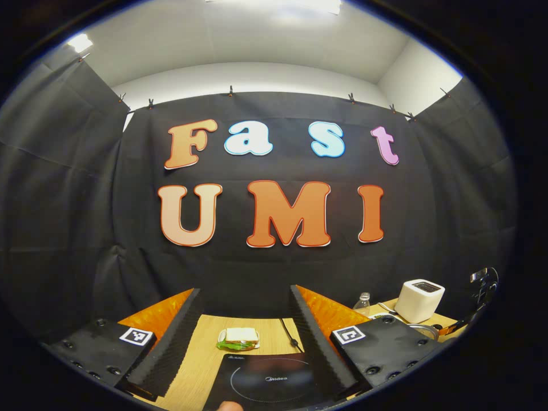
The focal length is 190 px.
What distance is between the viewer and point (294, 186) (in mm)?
770

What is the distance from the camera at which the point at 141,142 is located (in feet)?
2.457

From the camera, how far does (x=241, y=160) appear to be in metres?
0.776

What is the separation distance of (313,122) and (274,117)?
0.654 feet

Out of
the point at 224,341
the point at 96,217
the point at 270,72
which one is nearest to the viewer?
the point at 224,341

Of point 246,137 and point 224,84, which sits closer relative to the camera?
point 246,137

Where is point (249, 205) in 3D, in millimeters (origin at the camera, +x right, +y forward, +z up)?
(-99, 742, 1)

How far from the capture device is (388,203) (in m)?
0.797

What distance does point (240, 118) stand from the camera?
32.28 inches

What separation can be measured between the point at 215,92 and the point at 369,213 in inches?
45.66

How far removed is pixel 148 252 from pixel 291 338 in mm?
752

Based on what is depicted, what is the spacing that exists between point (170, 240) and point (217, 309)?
0.416 meters

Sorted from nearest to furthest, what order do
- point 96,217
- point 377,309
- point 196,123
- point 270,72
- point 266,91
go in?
point 96,217
point 377,309
point 196,123
point 266,91
point 270,72

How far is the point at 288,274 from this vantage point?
28.20 inches

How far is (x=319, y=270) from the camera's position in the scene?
730 mm

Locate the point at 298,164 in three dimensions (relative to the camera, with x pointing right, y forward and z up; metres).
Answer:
(0.112, 0.789, 0.204)

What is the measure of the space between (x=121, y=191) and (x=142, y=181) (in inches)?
4.84

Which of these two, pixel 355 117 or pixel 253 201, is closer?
pixel 253 201

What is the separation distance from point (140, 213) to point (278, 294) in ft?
2.542

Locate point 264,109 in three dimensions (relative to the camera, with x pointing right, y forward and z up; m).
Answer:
(-0.027, 0.839, 0.572)

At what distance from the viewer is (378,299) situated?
2.360 ft

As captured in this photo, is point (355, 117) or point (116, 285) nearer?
point (116, 285)

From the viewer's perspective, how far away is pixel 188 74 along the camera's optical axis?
0.958 meters
